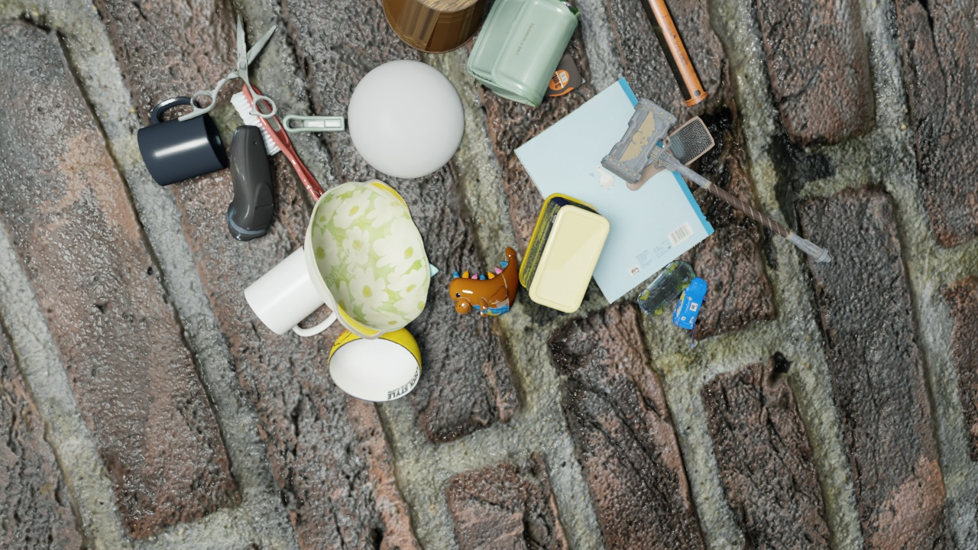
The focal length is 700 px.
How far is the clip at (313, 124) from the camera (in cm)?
87.7
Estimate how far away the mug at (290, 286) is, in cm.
89.3
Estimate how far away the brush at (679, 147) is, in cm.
94.7
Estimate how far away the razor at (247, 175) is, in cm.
85.7
